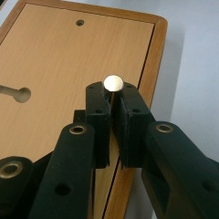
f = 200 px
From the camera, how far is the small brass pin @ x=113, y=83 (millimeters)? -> Approximately 95 mm
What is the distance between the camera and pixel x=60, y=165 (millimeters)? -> Approximately 57 mm
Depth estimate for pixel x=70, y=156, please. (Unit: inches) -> Approximately 2.4 in
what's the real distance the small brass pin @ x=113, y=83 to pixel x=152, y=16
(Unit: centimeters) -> Approximately 9.0 cm
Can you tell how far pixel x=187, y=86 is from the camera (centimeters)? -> Approximately 13.3 cm
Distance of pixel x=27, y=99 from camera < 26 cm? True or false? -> True
